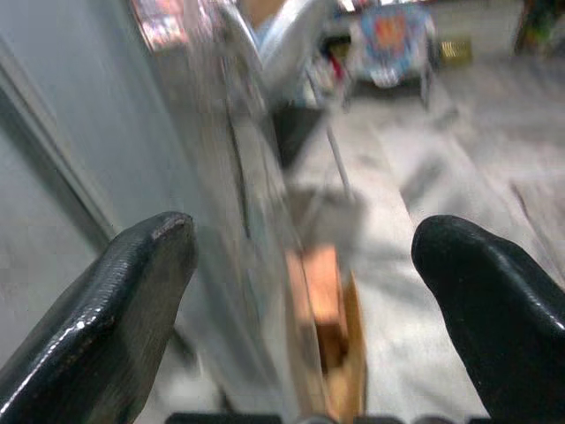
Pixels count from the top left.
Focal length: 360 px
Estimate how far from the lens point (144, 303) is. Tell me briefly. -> Estimated at 6.9 cm.
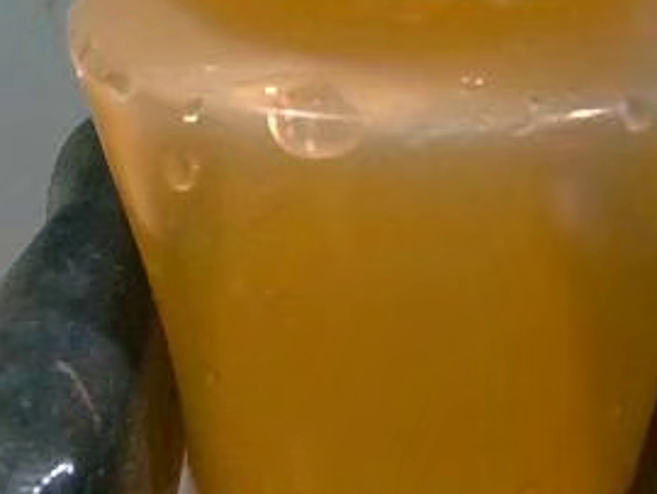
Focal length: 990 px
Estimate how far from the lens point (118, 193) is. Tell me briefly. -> Estimated at 7.1 cm.
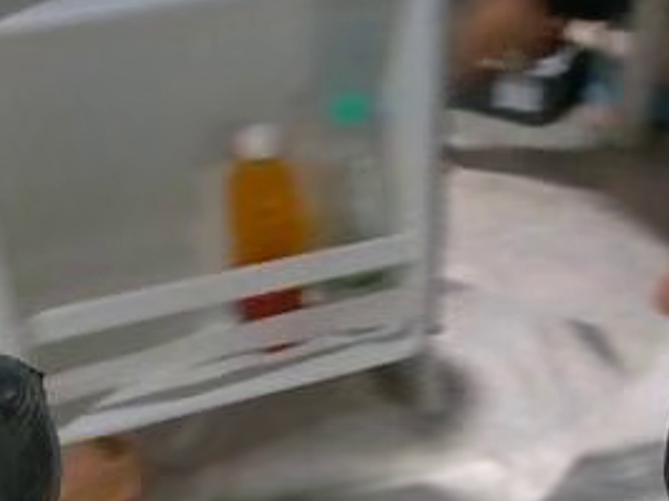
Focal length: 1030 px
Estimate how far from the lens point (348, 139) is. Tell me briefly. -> Estimated at 84.1 cm.
